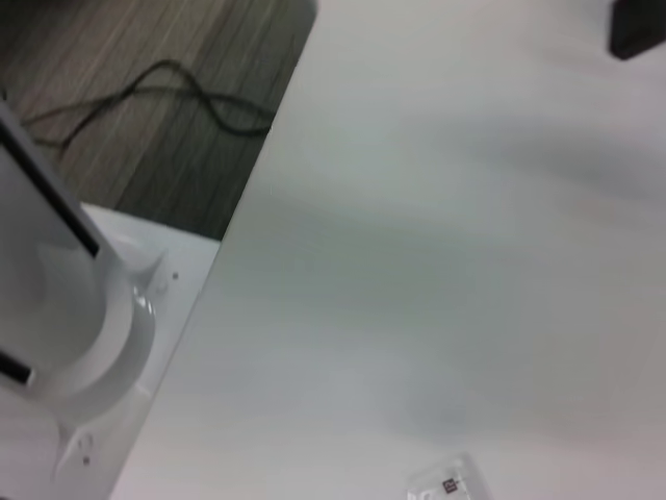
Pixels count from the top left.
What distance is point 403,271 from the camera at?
32.0 cm
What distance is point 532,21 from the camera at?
39.7 cm
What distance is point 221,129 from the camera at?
132.4 cm
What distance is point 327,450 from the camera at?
28.1 cm
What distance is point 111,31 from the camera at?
146.0 cm
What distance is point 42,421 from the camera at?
79.0 cm
